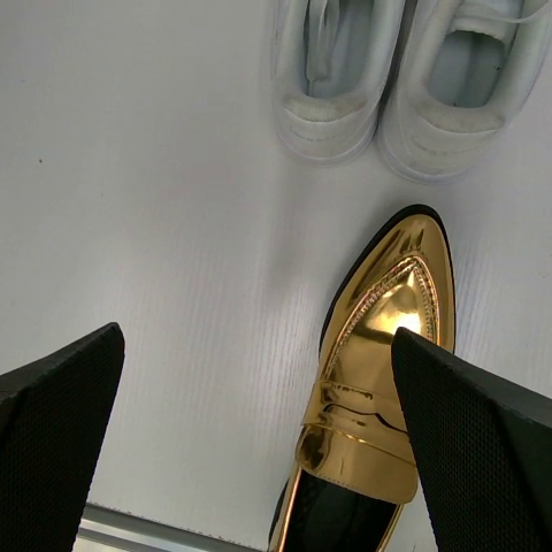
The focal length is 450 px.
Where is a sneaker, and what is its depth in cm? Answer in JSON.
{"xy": [475, 52], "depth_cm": 28.8}
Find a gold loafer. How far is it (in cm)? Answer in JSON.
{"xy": [350, 485], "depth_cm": 25.8}
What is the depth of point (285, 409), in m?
0.361
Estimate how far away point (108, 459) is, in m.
0.392
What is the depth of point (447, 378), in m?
0.102
